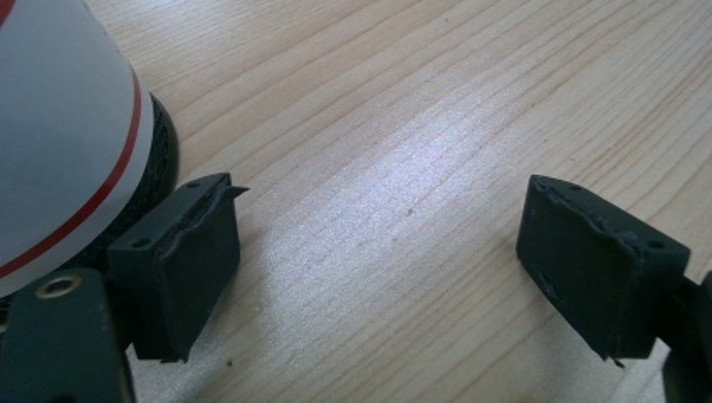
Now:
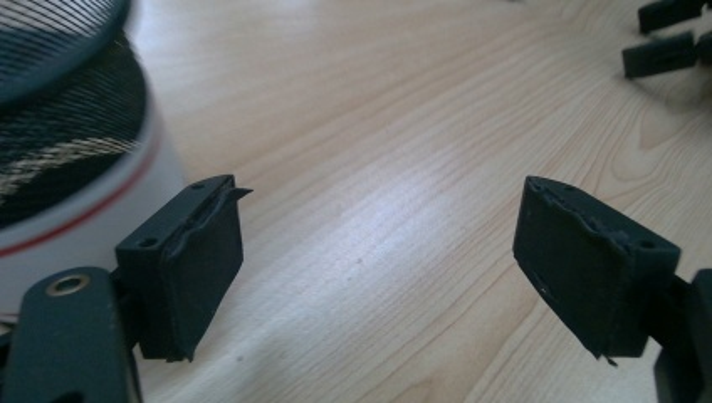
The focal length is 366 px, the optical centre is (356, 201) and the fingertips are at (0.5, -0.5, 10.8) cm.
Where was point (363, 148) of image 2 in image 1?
[412, 45]
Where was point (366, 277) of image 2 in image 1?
[421, 237]
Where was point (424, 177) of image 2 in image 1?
[504, 84]
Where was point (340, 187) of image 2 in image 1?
[378, 102]
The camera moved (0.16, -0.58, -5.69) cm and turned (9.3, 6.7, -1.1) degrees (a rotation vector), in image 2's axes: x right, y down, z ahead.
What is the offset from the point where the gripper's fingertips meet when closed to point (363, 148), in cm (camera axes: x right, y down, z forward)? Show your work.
In image 1: (412, 45)
Lens distortion: small
Without the rotation = (412, 45) rotated by (-9.3, -6.7, 1.1) degrees = (369, 113)
Disparity in y = 113 - 148 = -35 px
Pixels from centre = 113 - 201 = -88 px
Depth = (focal length × move down - pixels from centre × move ahead) / disparity = (366 × (-0.58) - (-88) × (-5.69)) / (-35) = (-212.28 - 500.72) / (-35) = -713 / (-35) = 20.4 cm
Right of the camera = (x - centre x) × depth / focal length = (363 - 356) × 20.4 / 366 = 0.4 cm
Down from the camera = (y - centre y) × depth / focal length = (148 - 201) × 20.4 / 366 = -3.0 cm
Offset = (right, down, depth) - fingertips = (0.4, -3.0, 20.4) - (0.5, -0.5, 10.8) = (-0.1, -2.5, 9.6) cm
Between the fingers? no
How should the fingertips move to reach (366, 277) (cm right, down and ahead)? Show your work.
In image 1: (421, 237)
Lens distortion: small
Without the rotation = (421, 237) rotated by (-9.3, -6.7, 1.1) degrees = (377, 298)
Disparity in y = 298 - 277 = 21 px
Pixels from centre = 298 - 201 = 97 px
Depth = (focal length × move down - pixels from centre × move ahead) / disparity = (366 × (-0.58) - 97 × (-5.69)) / 21 = (-212.28 - (-551.93)) / 21 = 339.65 / 21 = 16.2 cm
Right of the camera = (x - centre x) × depth / focal length = (366 - 356) × 16.2 / 366 = 0.4 cm
Down from the camera = (y - centre y) × depth / focal length = (277 - 201) × 16.2 / 366 = 3.4 cm
Offset = (right, down, depth) - fingertips = (0.4, 3.4, 16.2) - (0.5, -0.5, 10.8) = (-0.1, 3.9, 5.4) cm
Between the fingers? no
